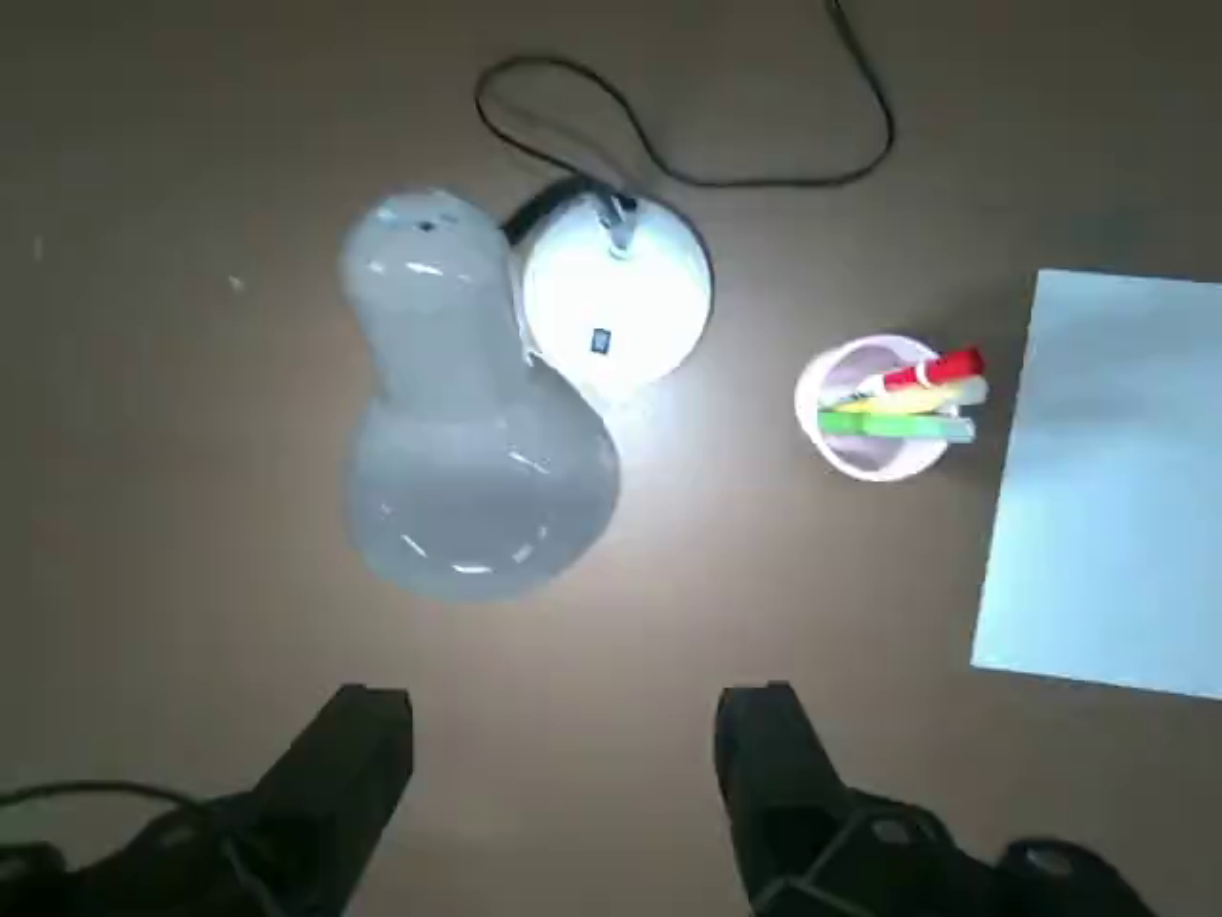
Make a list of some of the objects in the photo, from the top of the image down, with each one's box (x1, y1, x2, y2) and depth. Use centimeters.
1. white desk lamp: [523, 195, 712, 403]; 52.8 cm
2. light blue paper: [972, 271, 1222, 699]; 53.8 cm
3. white cup: [794, 334, 947, 481]; 49.5 cm
4. red marker: [846, 348, 985, 401]; 41.5 cm
5. yellow marker: [832, 376, 987, 415]; 41.8 cm
6. green marker: [817, 411, 976, 443]; 50.8 cm

